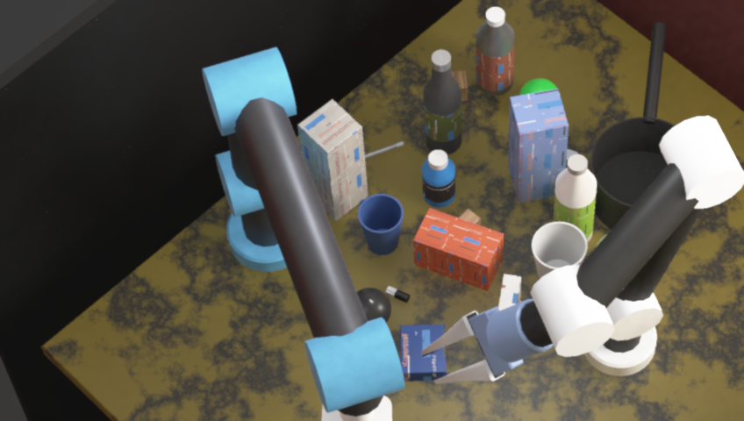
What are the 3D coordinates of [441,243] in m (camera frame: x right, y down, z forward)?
(0.107, 0.051, 3.276)

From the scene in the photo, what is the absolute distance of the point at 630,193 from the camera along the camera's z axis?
3394mm

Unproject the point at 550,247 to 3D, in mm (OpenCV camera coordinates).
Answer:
(277, 58, 3312)

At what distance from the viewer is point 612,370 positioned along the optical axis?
3.215 m

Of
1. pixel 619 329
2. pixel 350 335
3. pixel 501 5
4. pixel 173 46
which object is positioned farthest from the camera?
pixel 501 5

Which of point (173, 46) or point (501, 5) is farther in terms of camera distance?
point (501, 5)

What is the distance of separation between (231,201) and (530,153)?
469 mm

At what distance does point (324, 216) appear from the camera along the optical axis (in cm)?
287.1

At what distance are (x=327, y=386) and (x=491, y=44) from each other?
0.841 meters

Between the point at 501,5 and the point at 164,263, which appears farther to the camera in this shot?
the point at 501,5

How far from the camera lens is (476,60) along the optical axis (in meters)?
3.458

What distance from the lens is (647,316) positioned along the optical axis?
3.102 metres

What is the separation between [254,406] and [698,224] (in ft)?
2.487

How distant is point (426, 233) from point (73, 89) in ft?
1.912

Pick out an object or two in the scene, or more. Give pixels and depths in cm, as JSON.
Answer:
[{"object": "plug", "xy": [397, 294], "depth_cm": 330.7}, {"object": "bottle", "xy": [575, 196], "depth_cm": 322.7}]

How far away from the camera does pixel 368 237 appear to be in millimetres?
3311

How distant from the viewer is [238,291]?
333.8 centimetres

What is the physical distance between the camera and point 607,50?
139.57 inches
